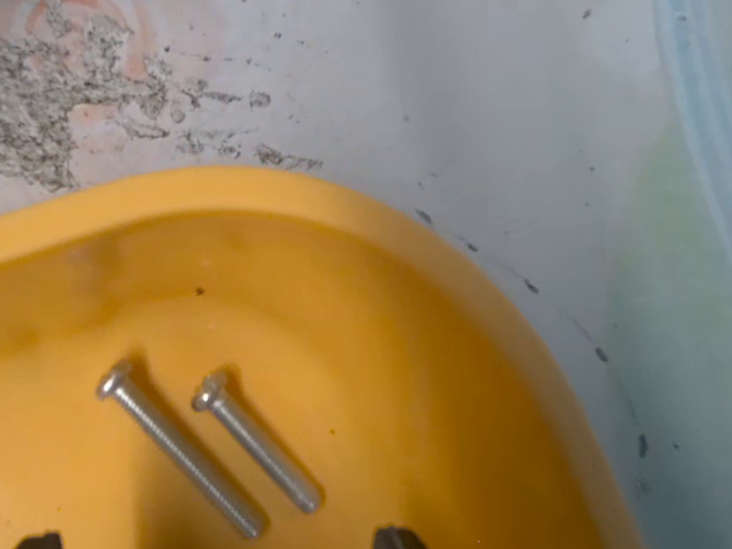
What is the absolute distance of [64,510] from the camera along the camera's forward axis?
123 millimetres

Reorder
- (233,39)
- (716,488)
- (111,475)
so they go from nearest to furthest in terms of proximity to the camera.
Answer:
(111,475), (233,39), (716,488)

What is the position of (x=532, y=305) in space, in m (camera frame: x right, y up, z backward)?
(0.038, -0.006, -0.174)

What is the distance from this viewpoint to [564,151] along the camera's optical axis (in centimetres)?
18.3

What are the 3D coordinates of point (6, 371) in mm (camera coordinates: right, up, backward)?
(-76, -20, -121)

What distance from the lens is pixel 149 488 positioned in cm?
13.0

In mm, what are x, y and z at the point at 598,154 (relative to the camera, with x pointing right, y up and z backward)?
(59, 31, -187)

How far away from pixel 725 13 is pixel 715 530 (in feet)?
0.44

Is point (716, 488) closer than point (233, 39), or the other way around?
point (233, 39)

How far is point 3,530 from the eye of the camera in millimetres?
118

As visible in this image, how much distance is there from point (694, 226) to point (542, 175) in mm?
44

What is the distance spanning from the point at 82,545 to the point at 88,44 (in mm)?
106

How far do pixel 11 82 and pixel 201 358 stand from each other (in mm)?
76

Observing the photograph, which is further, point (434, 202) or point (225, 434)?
point (434, 202)

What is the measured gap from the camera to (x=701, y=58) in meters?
0.20

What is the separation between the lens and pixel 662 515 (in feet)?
0.58

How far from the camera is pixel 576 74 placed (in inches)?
7.41

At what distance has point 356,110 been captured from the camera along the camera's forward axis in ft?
0.53

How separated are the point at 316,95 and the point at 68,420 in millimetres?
94

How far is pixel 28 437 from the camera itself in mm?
121

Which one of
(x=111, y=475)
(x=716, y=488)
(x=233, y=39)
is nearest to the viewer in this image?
(x=111, y=475)

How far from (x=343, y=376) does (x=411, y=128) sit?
6.3 centimetres
